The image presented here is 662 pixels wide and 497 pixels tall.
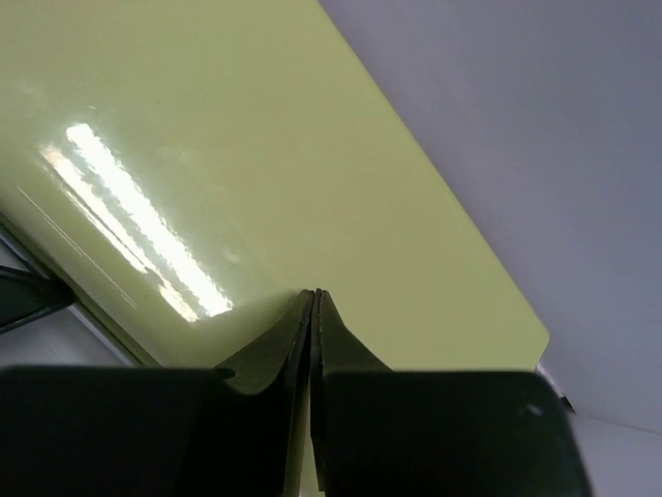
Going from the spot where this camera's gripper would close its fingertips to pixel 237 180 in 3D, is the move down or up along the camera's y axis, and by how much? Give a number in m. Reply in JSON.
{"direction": "up", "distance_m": 0.043}

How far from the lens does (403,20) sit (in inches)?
14.06

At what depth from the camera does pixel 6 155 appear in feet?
0.369

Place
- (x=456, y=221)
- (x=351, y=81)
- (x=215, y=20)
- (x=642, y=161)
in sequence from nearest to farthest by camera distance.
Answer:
(x=215, y=20) → (x=351, y=81) → (x=456, y=221) → (x=642, y=161)

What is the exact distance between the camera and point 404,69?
0.389 metres

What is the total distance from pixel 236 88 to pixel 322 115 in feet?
0.115

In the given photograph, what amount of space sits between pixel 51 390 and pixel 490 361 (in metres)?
0.190

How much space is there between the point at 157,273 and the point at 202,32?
8.6cm

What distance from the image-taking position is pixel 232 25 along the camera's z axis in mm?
147

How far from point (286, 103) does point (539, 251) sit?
358 mm

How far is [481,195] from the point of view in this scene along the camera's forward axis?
0.426 meters

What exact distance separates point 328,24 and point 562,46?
21.4 cm

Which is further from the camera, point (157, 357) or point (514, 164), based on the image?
point (514, 164)

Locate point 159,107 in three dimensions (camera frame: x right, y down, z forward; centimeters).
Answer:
(-5.7, -4.9, 13.3)

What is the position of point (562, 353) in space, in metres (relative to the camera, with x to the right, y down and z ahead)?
(0.287, 0.123, 0.499)

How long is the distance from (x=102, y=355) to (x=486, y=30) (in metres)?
0.385

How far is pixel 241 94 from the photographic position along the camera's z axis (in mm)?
146

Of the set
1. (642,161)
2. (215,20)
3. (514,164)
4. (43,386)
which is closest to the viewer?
(43,386)

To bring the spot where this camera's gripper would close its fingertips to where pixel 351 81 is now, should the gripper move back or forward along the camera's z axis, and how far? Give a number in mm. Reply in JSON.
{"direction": "forward", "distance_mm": 22}

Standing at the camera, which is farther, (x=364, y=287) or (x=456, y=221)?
(x=456, y=221)

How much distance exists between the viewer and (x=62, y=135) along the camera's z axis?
119 mm

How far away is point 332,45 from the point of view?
0.554ft

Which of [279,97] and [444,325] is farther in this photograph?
[444,325]

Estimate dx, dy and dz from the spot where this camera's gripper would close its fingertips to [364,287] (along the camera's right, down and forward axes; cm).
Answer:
(2.0, -0.4, 1.3)

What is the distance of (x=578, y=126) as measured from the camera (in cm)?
31.7

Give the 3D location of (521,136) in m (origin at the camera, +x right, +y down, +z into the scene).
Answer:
(0.168, -0.104, 0.354)

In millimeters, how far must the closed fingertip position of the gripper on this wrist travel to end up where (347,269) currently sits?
19
